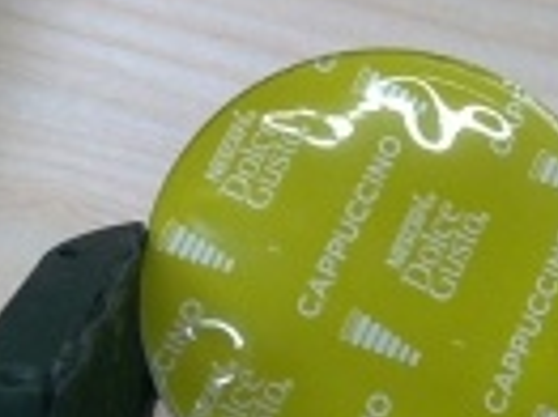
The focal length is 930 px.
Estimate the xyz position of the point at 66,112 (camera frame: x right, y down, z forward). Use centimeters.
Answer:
(-3.7, -1.7, 16.5)

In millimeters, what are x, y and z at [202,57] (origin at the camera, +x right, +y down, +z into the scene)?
(-14, -27, 169)

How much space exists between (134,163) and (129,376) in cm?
7.6

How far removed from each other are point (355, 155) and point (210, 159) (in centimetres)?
1.5

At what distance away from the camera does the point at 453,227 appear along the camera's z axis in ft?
0.295

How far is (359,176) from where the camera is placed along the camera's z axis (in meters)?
0.092

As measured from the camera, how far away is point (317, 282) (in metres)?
0.090

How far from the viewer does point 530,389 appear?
0.287 ft

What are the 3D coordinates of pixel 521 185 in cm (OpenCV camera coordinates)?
(2.4, -0.2, 9.0)

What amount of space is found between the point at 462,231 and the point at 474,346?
1.1 cm

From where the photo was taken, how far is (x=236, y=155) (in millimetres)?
94

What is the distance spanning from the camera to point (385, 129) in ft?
0.302

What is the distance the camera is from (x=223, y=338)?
9.1cm

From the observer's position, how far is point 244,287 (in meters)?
0.092

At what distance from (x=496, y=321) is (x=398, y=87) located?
25 mm

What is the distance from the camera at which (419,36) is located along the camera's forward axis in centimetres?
16.8
